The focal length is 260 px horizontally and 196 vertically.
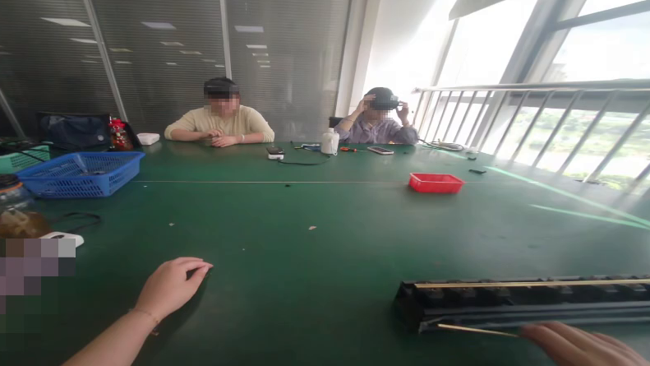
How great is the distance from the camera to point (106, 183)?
66.2 cm

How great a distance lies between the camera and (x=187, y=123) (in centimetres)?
150.3

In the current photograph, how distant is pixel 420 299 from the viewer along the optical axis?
349 millimetres

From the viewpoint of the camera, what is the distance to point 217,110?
151.4 cm

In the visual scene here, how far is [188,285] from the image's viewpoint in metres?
0.35

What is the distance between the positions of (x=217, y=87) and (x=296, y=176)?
963mm

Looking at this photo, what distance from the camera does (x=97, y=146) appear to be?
45.80 inches

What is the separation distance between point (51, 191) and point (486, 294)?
1040mm

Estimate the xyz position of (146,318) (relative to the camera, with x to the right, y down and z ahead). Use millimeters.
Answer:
(-215, 217, 282)

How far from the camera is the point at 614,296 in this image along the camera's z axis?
1.387 feet

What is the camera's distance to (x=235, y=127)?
1617 millimetres

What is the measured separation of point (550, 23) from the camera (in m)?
1.61

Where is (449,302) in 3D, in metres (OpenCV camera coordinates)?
(0.161, 0.210, 0.364)

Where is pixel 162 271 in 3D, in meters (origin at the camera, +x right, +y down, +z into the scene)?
(-0.241, 0.175, 0.350)
